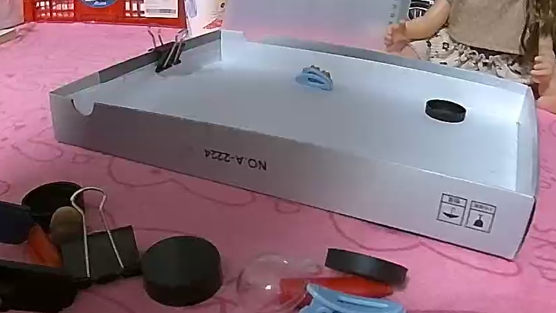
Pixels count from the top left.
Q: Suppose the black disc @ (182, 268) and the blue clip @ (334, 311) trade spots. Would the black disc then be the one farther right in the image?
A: Yes
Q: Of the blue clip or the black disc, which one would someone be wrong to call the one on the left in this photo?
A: The blue clip
